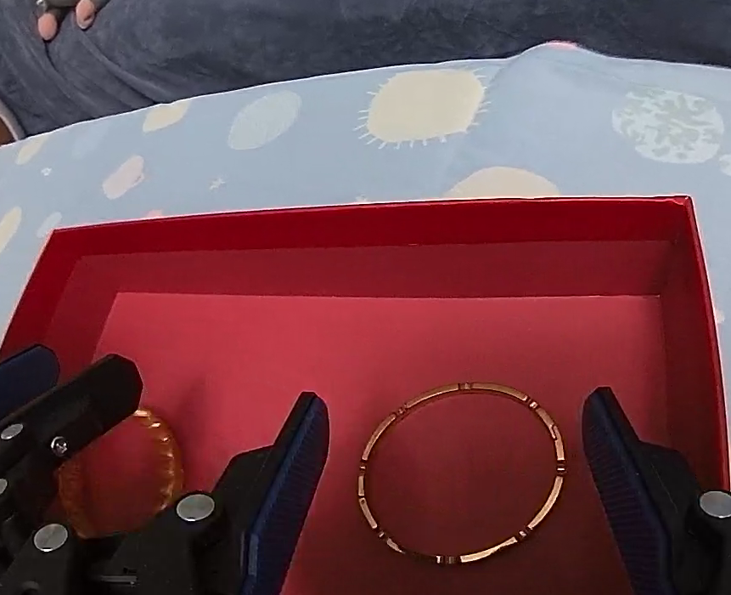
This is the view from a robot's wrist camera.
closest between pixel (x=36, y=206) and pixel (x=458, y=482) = pixel (x=458, y=482)
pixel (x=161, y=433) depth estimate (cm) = 18.4
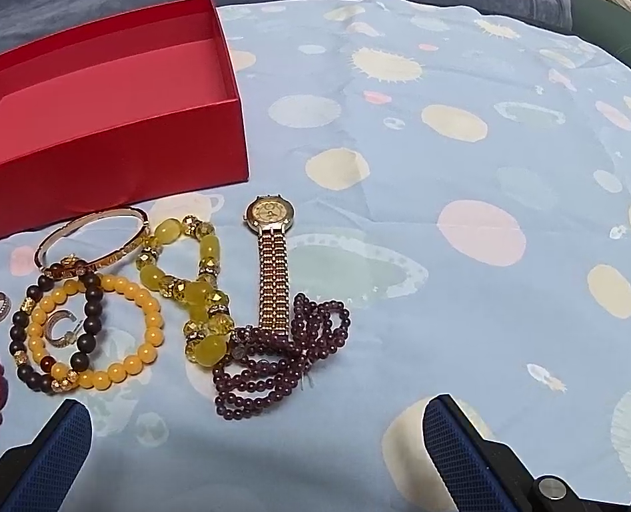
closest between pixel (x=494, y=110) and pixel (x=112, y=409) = pixel (x=112, y=409)
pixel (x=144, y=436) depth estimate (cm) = 13.1
